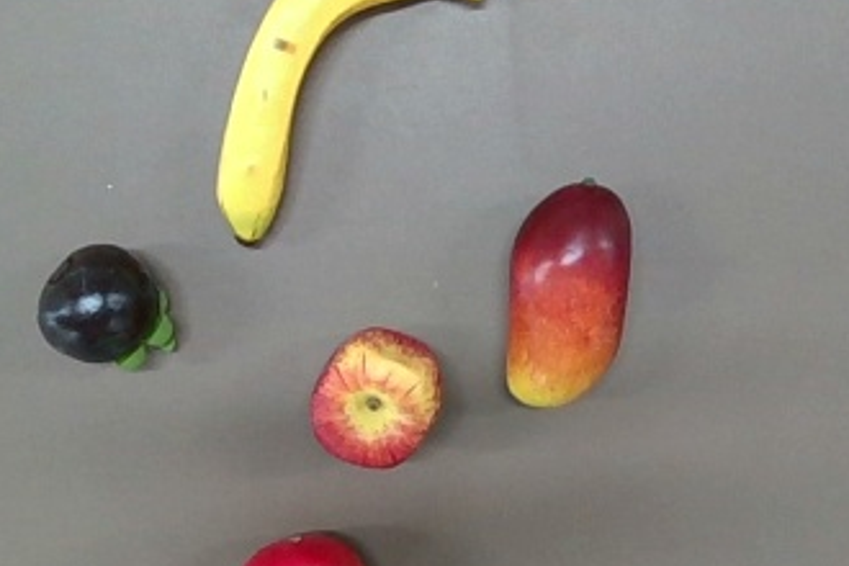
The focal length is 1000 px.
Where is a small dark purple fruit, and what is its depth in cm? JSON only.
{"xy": [101, 304], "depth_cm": 50.9}
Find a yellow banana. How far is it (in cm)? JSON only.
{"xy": [297, 60], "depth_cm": 51.3}
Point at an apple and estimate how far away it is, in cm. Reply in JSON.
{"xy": [376, 400], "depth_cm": 51.0}
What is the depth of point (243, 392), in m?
0.568
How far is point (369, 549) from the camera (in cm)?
58.4
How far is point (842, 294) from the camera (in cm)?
56.6
